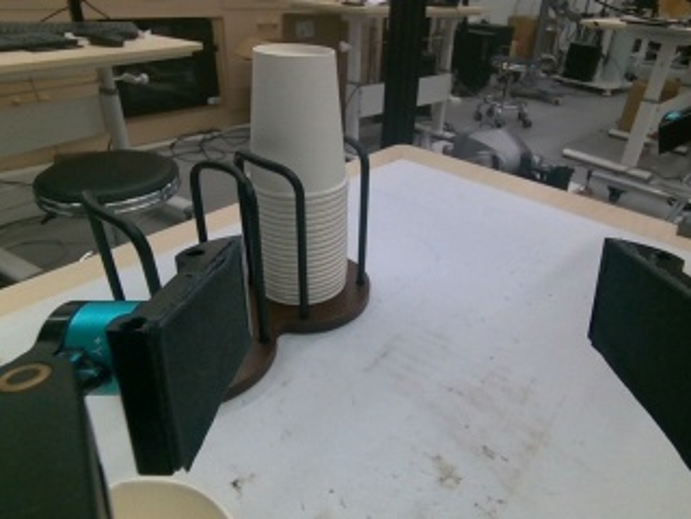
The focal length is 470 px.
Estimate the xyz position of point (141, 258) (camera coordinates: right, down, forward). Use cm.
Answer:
(-10.2, -0.1, 24.3)

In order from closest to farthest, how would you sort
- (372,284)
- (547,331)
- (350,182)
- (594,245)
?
1. (547,331)
2. (372,284)
3. (594,245)
4. (350,182)

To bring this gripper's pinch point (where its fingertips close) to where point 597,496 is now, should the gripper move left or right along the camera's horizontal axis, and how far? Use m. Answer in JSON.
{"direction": "right", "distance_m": 0.123}

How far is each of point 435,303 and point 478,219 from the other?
0.601 ft

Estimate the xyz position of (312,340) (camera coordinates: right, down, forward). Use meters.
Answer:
(-0.025, 0.061, 0.357)

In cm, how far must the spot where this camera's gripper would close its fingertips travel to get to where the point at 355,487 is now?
18.6

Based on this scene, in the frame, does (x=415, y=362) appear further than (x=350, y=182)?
No

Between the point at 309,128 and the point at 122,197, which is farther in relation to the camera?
the point at 122,197

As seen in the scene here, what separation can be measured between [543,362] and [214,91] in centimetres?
275.5

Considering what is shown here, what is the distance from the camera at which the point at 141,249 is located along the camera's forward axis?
0.240 metres

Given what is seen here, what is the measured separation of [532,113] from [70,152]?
10.055 ft

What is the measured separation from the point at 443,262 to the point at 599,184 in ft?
7.047

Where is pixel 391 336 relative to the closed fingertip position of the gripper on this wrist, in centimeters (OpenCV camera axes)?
(1.9, 5.2, 25.1)

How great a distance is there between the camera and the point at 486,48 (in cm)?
391.7

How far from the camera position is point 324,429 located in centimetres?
28.9

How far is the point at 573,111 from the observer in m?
3.673

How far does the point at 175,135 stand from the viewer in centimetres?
267.1

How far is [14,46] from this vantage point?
1.287m

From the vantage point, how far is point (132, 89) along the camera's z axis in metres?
2.445

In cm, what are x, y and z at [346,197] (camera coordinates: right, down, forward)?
(0.1, -4.7, 35.8)

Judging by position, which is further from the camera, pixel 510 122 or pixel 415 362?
pixel 510 122

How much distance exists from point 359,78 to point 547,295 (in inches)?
81.65

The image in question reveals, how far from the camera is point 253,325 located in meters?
0.355

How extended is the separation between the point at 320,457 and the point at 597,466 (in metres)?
0.164

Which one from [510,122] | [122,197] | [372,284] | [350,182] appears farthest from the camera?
[510,122]

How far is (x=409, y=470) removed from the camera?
0.872 feet

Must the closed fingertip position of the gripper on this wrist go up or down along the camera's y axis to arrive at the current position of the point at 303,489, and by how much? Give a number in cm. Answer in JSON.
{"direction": "down", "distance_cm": 11.8}
